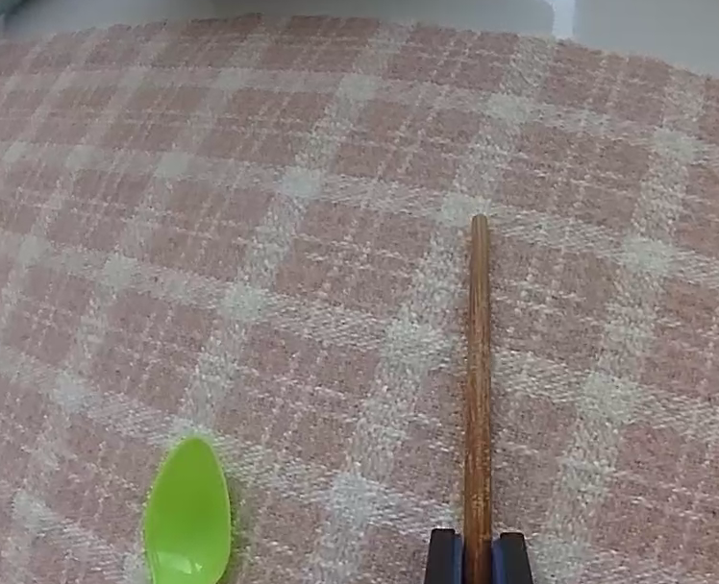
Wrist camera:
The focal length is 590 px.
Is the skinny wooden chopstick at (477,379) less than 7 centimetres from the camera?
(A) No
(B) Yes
A
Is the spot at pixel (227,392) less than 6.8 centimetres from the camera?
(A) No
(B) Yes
A
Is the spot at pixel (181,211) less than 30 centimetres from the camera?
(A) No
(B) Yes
B
